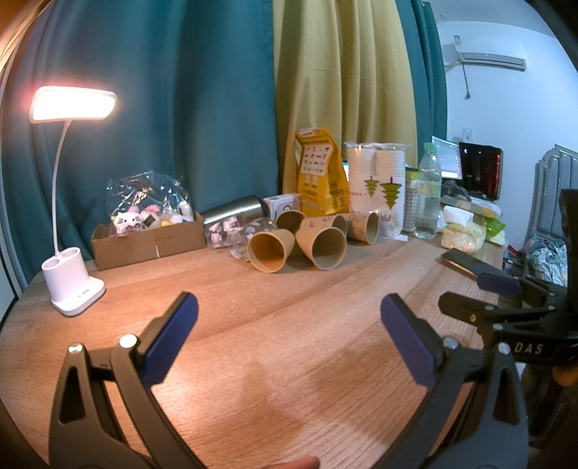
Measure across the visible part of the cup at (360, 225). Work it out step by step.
Physical size ≈ 6.0 cm
Edge pixels: (360, 213), (361, 241)
Apparent size = sqrt((361 - 360)^2 + (241 - 213)^2) = 28 px
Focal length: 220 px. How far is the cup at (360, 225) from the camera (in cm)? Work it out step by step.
Depth = focal length * physical size / apparent size = 220 * 6.0 / 28 = 47.1 cm
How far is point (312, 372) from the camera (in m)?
0.18
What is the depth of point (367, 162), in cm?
47.7
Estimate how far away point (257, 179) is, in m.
0.58
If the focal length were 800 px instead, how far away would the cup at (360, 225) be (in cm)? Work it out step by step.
Depth = focal length * physical size / apparent size = 800 * 6.0 / 28 = 171.4 cm
